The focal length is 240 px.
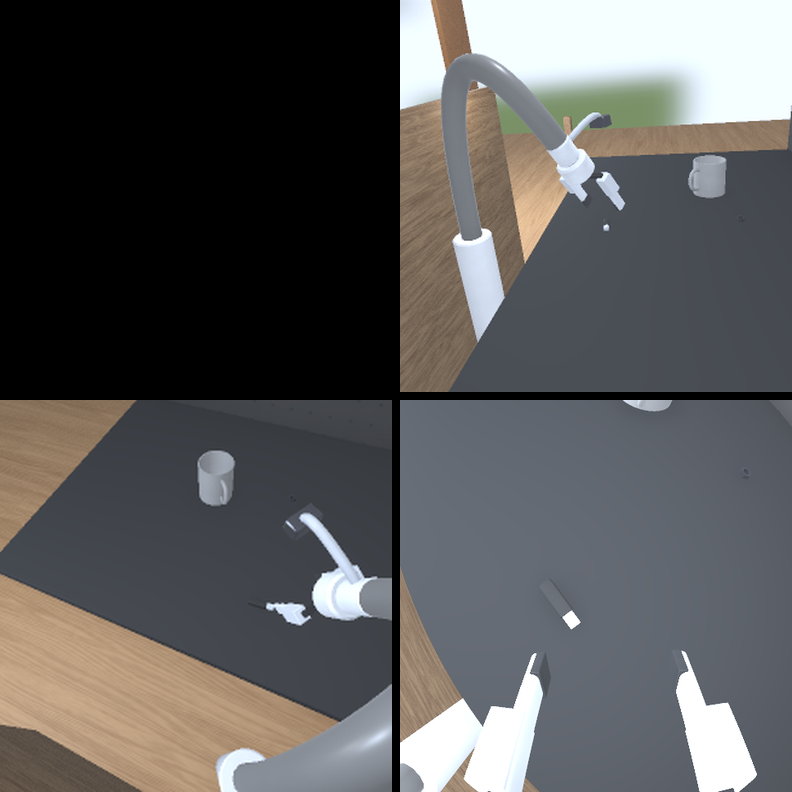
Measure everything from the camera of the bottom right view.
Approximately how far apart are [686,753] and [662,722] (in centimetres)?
6.3

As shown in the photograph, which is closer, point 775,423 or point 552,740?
point 552,740

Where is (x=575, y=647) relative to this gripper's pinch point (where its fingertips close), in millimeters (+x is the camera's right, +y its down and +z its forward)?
(-31, 4, 83)

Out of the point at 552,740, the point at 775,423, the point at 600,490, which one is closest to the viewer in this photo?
the point at 552,740

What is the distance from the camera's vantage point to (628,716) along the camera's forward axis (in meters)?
0.243

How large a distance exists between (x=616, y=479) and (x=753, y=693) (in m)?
0.326

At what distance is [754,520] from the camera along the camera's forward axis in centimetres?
27.7

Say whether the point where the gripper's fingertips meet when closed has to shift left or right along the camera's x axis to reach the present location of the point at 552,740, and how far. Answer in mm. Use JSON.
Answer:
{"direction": "left", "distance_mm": 59}

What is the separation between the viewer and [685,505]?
269 mm

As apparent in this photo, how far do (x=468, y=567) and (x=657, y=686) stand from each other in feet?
0.815

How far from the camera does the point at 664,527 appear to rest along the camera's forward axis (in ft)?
0.867

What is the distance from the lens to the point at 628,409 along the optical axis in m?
0.278

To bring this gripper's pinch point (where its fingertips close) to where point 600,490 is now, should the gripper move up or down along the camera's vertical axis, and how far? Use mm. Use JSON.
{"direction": "up", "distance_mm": 169}

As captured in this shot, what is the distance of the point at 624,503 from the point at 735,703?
284 millimetres

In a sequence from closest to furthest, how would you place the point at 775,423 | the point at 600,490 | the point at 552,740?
the point at 552,740, the point at 600,490, the point at 775,423

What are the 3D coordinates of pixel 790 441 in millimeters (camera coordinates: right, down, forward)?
(396, -320, 308)

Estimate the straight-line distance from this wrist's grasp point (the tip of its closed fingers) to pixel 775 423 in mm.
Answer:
560

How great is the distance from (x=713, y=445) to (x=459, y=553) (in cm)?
37.8

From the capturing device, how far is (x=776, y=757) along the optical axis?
0.251 m

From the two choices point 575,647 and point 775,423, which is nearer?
point 575,647

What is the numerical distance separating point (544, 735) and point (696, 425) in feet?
1.536

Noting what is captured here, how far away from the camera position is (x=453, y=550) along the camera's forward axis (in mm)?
244

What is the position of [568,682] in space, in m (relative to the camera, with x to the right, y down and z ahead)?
(-0.029, 0.090, 0.242)

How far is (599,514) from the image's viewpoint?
259 millimetres

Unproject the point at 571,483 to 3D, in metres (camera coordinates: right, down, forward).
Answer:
(-0.029, -0.131, 0.261)

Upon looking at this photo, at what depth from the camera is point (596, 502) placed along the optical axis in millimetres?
261
